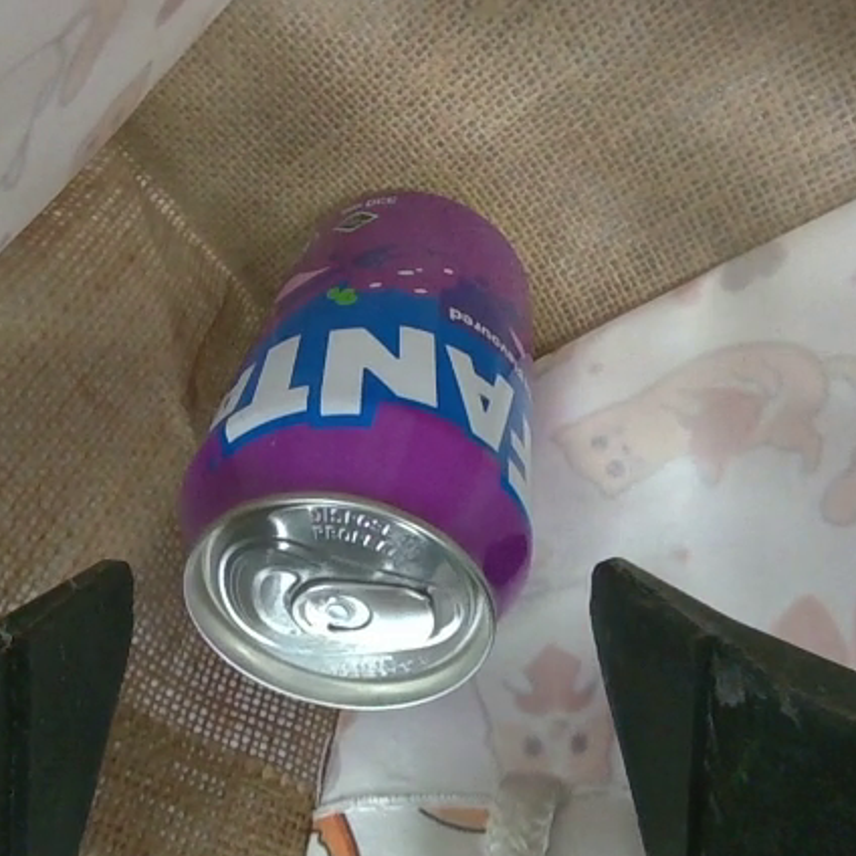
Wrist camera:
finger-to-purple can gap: 33 millimeters
